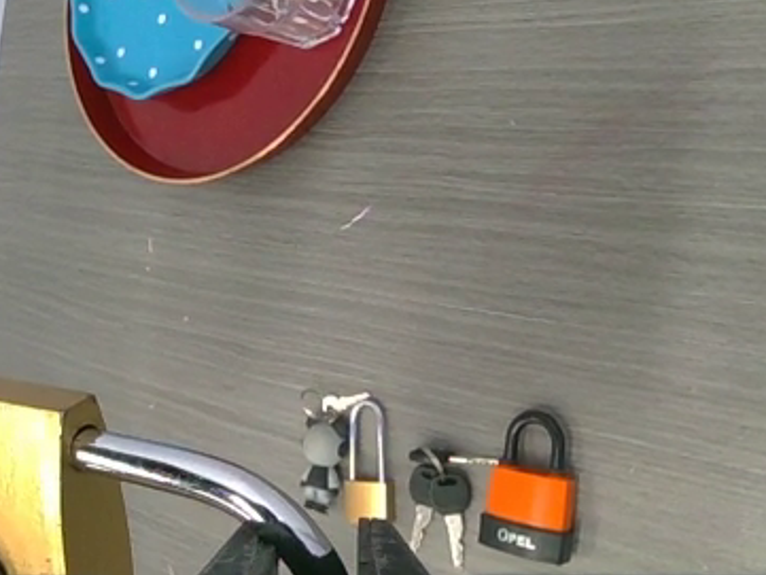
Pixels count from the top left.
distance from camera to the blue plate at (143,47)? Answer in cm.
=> 56.6 centimetres
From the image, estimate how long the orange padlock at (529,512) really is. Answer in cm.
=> 7.1 centimetres
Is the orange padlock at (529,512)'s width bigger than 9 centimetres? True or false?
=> False
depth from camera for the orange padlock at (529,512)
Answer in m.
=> 0.418 metres
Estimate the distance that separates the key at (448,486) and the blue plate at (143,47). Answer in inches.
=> 13.8 inches
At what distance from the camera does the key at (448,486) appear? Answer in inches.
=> 17.9 inches
